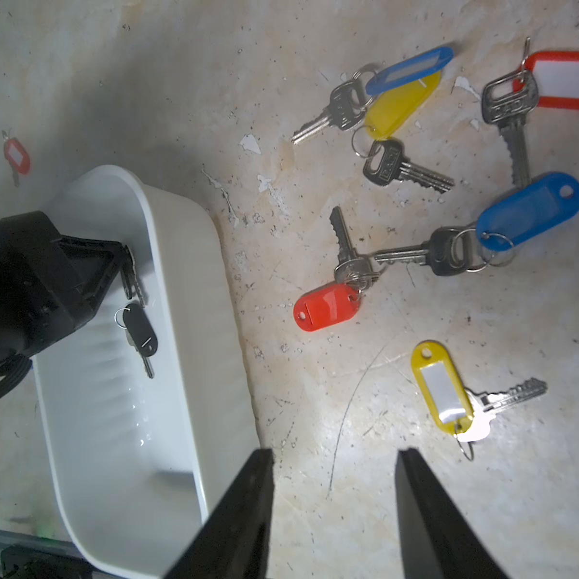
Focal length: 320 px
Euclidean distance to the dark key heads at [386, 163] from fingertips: 15.3cm
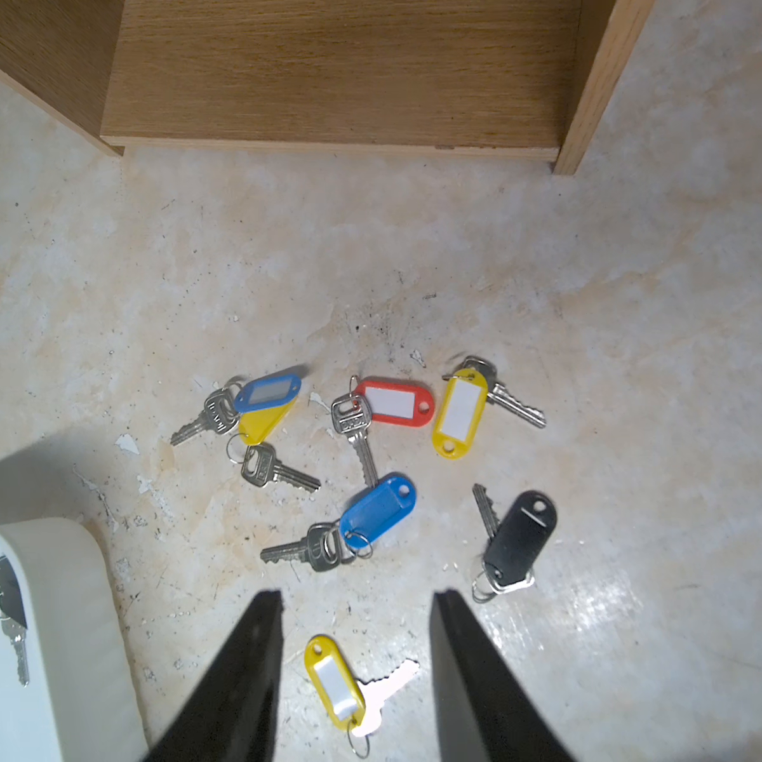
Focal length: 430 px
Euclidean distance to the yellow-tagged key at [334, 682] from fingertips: 19.0cm
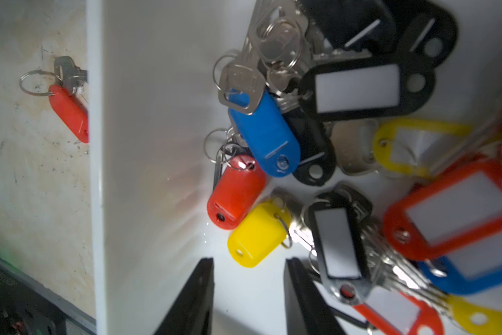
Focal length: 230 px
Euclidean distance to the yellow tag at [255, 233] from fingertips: 2.7cm
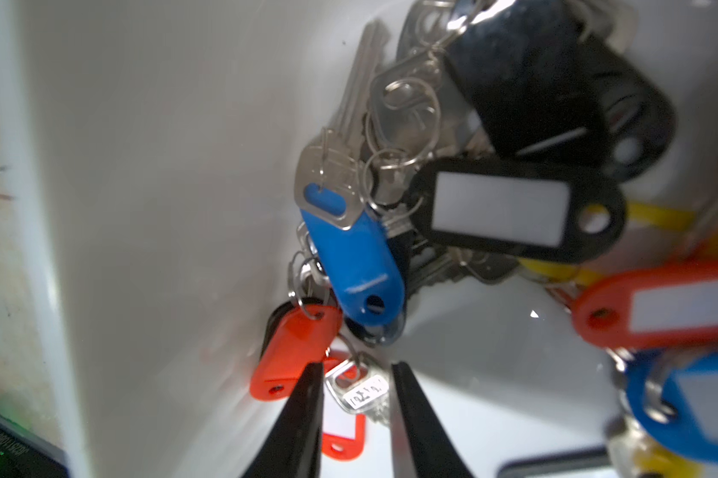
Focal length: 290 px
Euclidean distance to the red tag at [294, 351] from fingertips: 2.0cm
